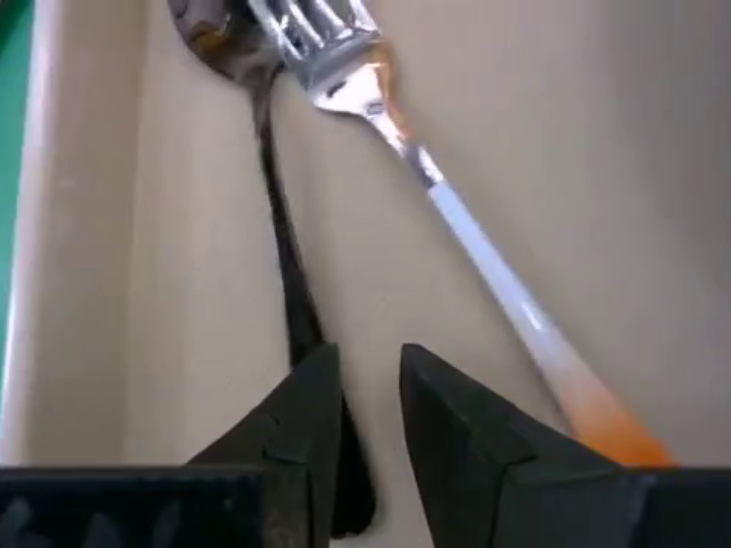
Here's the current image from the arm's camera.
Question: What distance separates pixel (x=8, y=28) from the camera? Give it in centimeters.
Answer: 16

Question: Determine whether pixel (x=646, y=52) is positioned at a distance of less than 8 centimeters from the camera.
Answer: no

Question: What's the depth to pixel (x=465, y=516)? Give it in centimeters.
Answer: 7

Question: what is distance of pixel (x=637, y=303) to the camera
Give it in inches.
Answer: 5

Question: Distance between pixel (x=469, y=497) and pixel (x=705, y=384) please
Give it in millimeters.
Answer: 74

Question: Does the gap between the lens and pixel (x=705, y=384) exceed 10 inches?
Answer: no

